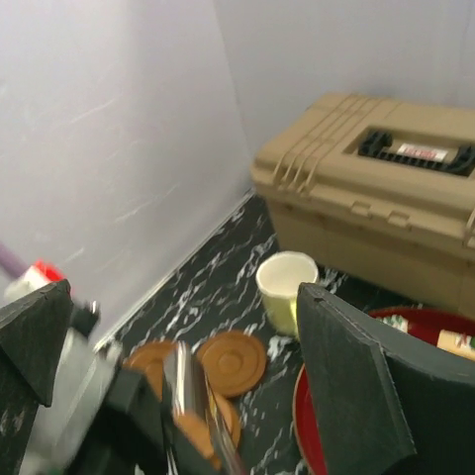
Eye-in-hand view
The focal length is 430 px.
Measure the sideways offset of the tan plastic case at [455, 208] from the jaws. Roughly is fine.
Right: 29cm.
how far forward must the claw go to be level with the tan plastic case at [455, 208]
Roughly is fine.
Around 24cm.
